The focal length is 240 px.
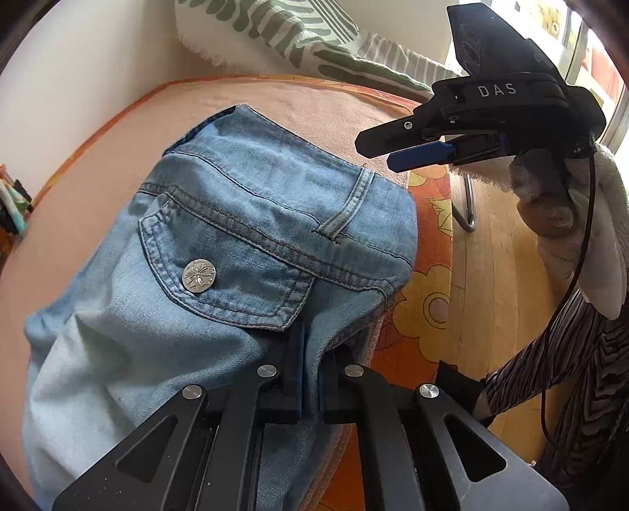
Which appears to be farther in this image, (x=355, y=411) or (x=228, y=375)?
(x=228, y=375)

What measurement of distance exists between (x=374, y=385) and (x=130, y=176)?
250mm

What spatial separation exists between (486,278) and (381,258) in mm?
679

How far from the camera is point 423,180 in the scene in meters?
0.18

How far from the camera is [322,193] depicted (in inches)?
5.37

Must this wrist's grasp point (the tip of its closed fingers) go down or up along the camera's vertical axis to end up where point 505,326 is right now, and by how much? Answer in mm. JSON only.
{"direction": "down", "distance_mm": 158}

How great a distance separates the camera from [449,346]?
1.637ft

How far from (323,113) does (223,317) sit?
0.22 metres

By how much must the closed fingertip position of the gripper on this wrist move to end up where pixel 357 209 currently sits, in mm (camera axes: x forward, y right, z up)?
(1, 27, 63)

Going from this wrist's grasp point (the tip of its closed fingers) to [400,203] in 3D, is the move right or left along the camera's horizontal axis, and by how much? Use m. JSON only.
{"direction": "right", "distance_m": 0.054}

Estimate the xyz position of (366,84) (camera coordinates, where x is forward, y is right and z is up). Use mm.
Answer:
(371, 109, 344)

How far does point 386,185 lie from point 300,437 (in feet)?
0.48

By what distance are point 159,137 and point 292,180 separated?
0.630 ft

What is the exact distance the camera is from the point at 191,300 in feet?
0.34

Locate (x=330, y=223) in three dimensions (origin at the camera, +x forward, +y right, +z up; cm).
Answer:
(12.3, 1.0, 1.9)

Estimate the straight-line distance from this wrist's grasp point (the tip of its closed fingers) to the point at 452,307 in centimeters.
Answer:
56.1

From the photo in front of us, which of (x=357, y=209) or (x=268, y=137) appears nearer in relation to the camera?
(x=357, y=209)

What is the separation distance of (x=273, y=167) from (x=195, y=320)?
3.96 inches

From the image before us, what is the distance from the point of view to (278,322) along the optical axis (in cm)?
10.4

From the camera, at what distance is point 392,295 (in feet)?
0.34

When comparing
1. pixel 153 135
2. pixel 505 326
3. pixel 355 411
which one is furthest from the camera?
pixel 505 326

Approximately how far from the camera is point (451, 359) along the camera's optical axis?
485 mm

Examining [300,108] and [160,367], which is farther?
[300,108]

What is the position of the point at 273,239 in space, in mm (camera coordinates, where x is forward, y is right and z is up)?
(118, -18, 11)

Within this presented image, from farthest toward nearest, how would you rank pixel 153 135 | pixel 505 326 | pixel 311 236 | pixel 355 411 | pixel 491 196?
pixel 491 196 > pixel 505 326 > pixel 153 135 > pixel 311 236 > pixel 355 411

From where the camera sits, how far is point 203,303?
0.10m

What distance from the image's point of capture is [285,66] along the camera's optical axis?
372 millimetres
